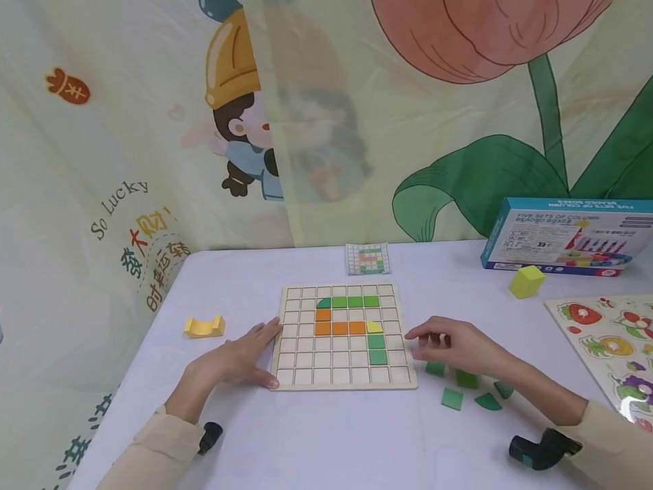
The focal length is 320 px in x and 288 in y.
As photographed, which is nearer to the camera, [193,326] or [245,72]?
[245,72]

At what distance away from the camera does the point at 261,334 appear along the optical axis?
502mm

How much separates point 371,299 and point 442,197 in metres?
0.253

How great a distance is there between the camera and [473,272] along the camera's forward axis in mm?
628

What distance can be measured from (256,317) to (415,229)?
0.374 m

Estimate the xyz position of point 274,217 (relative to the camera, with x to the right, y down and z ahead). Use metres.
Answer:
(-0.108, -0.065, 0.669)

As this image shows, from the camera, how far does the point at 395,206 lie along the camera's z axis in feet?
2.075

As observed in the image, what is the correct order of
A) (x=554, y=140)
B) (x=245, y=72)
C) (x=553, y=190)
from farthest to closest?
(x=553, y=190), (x=554, y=140), (x=245, y=72)

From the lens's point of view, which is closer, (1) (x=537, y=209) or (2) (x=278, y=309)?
(1) (x=537, y=209)

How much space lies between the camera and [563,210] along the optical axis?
0.504 metres

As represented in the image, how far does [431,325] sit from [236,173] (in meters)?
0.445

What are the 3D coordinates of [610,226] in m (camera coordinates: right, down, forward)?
(0.440, -0.031, 0.505)

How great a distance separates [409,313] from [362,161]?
0.998 feet

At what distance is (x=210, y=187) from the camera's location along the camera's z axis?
2.021 ft

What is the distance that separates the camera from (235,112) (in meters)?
0.517

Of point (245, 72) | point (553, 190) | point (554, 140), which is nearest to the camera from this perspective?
point (245, 72)

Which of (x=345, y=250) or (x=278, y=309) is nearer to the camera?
(x=278, y=309)

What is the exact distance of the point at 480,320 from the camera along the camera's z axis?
0.540 m

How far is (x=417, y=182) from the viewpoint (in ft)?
1.924

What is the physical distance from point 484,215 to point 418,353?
0.343 metres

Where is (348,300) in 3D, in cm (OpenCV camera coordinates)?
(4.0, 11.4, 59.7)

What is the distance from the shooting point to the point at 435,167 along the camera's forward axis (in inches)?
22.20

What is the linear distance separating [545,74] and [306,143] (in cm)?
35.2
